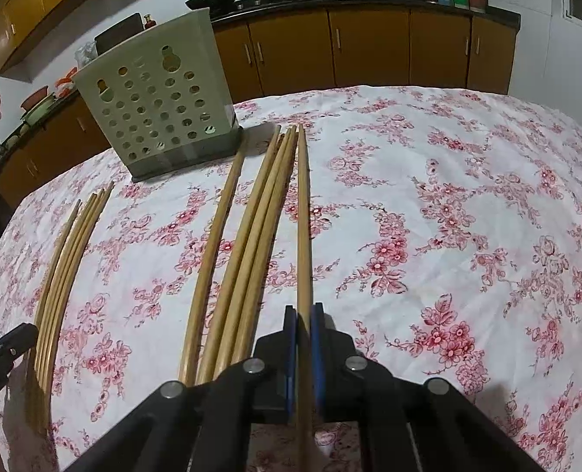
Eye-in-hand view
**From where the camera sits, does point 411,367 lie nearer than point 438,98?
(A) Yes
(B) No**
A

**Tell me how far it is between point 104,198 and point 196,215.
(A) 32cm
(B) 22cm
(C) 46cm
(D) 15cm**
D

**hey which is further back, point 213,250 or point 104,198
(A) point 213,250
(B) point 104,198**
B

**what is distance of point 196,215 to the camera
(A) 20cm
(B) 66cm
(C) 11cm
(D) 36cm**
A

**Assess if point 489,304 is at a larger distance from the camera than point 314,217.
(A) No
(B) Yes**
A

